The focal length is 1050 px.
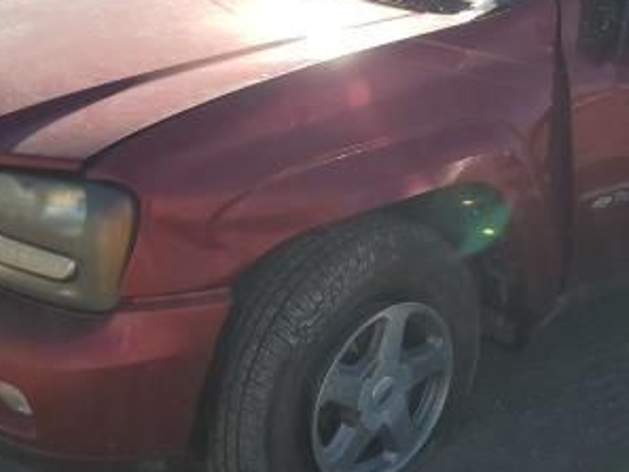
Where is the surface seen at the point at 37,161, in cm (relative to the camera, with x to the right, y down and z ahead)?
(-57, -16, 226)

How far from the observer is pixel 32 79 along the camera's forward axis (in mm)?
2548

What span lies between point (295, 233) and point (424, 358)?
670 mm

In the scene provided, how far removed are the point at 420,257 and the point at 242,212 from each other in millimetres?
547

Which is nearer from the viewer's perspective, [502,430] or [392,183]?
[392,183]

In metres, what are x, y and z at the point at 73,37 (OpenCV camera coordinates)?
(-0.63, -0.53, 2.82)

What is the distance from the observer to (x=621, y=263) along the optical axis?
3.06m

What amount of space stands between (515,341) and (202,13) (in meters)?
1.27

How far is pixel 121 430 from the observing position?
92.1 inches

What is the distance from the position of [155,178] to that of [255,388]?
21.6 inches

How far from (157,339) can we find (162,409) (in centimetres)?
18

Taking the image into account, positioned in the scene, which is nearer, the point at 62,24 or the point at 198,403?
the point at 198,403

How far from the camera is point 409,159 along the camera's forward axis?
2.43m

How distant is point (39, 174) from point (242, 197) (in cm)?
42

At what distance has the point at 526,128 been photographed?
2645 millimetres

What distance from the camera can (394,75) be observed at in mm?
2469

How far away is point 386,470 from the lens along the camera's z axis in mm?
2807

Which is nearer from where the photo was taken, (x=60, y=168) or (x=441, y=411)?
(x=60, y=168)

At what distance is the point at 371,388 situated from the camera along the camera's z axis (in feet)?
8.89

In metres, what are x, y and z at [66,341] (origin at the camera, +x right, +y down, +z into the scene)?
(-0.50, 0.21, 2.25)

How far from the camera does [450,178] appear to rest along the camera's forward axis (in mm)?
2503
